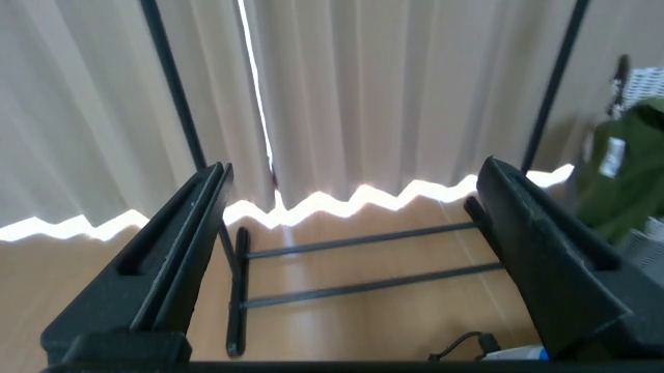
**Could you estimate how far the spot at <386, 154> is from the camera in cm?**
About 105.5 centimetres

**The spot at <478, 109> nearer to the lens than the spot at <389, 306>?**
No

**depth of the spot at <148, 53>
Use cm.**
About 79.8 centimetres

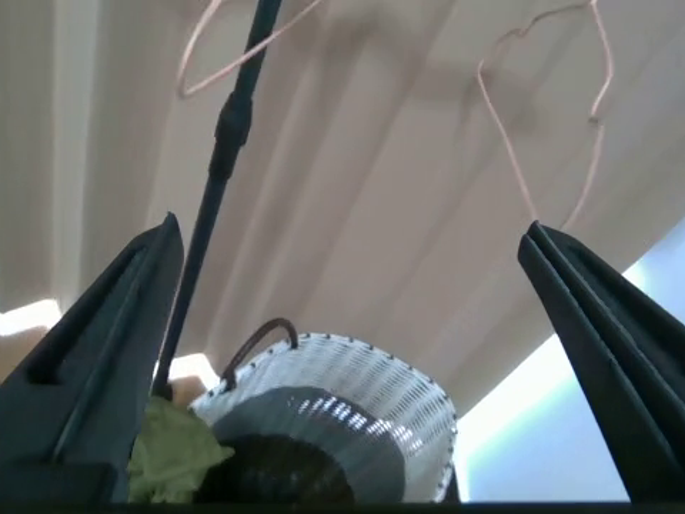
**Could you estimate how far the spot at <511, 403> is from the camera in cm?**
About 98.8 centimetres

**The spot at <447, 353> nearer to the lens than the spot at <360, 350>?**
No

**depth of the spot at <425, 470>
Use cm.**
About 75.5 centimetres

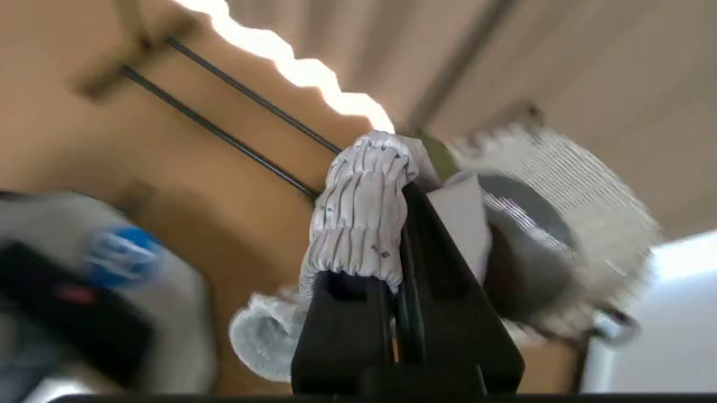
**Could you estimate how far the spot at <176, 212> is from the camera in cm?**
About 80.7 centimetres

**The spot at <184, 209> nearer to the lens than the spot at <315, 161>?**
Yes

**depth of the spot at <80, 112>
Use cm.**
About 82.9 centimetres

